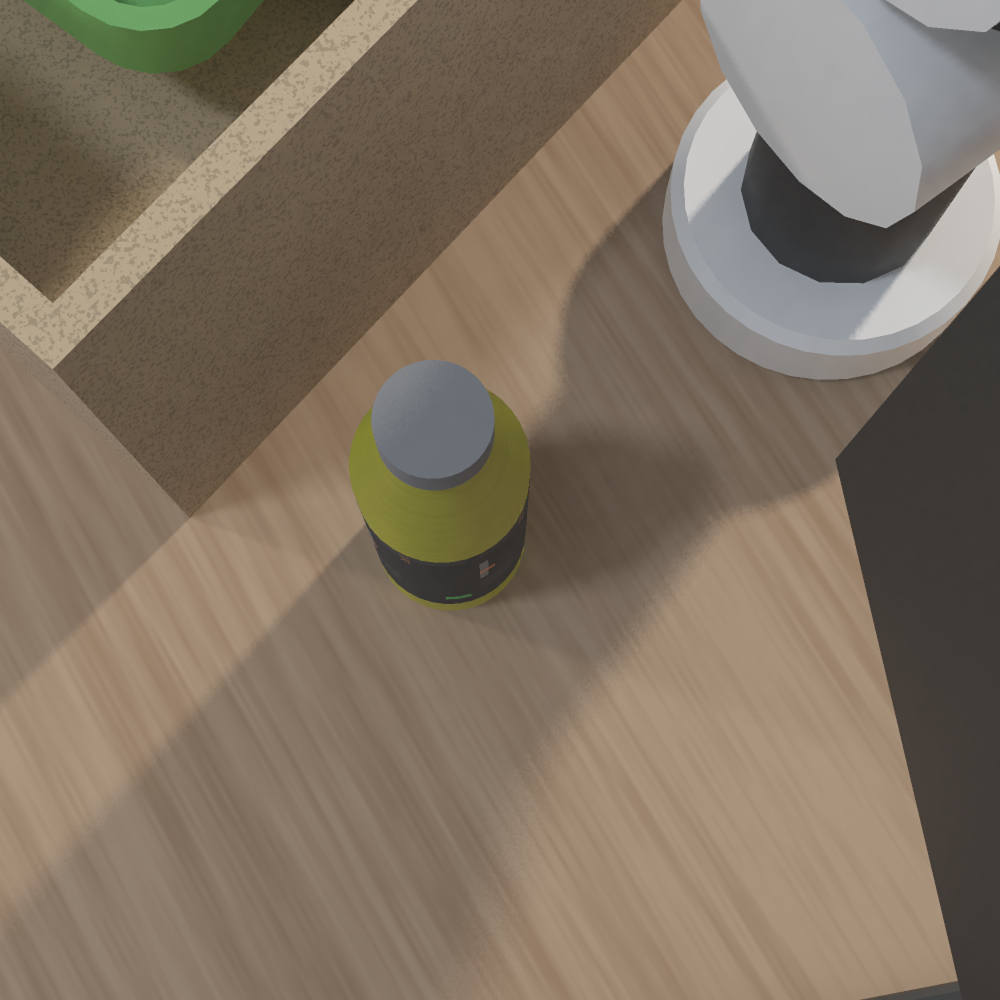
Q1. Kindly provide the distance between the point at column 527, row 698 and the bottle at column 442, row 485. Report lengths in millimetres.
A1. 150

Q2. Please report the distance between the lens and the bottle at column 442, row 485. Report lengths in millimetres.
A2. 397

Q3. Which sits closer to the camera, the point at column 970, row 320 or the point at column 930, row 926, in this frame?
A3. point at column 970, row 320

